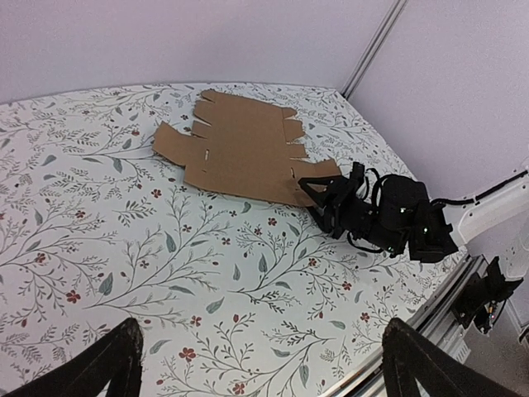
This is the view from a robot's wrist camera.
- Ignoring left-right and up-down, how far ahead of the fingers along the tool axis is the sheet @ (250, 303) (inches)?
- Looks like 8.4 inches.
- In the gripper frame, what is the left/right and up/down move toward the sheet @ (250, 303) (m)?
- Go 0.017 meters to the left and 0.209 meters down.
